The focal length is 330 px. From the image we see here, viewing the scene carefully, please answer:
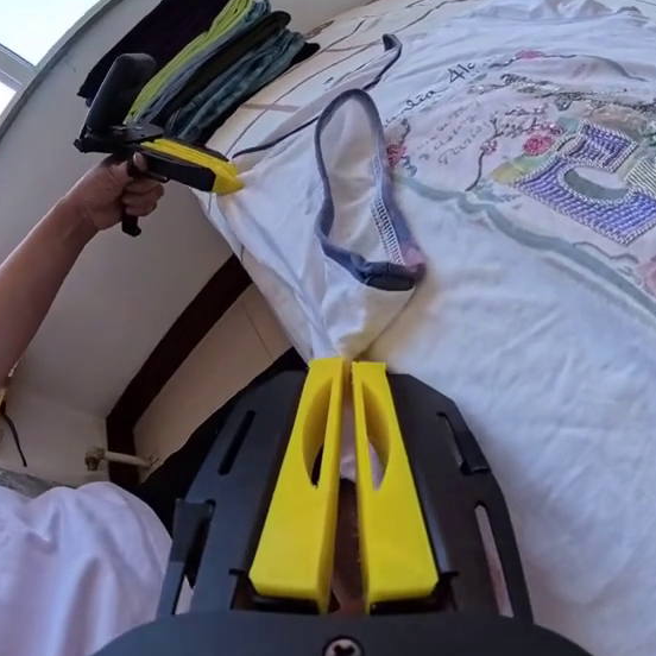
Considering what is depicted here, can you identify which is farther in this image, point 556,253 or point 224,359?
point 224,359

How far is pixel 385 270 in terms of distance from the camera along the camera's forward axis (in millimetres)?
156

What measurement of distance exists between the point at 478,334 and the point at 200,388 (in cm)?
139.3

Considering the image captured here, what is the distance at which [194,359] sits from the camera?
1.482 metres

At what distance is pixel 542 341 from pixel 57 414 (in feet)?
5.820

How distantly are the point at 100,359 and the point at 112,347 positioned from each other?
0.282ft

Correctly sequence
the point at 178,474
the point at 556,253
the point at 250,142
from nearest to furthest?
the point at 556,253 < the point at 178,474 < the point at 250,142

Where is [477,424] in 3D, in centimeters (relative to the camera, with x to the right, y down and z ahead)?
(5.9, 3.7, 12.0)

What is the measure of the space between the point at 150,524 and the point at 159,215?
121.4 centimetres

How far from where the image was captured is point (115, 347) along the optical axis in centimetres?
136.2

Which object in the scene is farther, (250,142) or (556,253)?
(250,142)

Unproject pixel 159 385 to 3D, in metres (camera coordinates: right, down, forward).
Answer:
(-0.847, 0.254, 1.548)

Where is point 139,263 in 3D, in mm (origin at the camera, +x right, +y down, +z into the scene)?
(-752, -289, 1244)

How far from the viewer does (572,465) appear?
0.089 metres

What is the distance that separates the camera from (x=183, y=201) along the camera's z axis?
120.1 centimetres

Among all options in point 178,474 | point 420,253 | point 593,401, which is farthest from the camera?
point 178,474

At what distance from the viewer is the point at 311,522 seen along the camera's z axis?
0.063 m

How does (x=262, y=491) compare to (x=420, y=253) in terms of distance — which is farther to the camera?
(x=420, y=253)

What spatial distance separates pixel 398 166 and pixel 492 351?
0.462ft

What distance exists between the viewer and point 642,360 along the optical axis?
8.4 cm

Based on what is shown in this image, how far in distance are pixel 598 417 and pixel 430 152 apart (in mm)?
179

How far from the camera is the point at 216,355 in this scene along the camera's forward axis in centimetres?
138.5

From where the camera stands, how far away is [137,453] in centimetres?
145.6
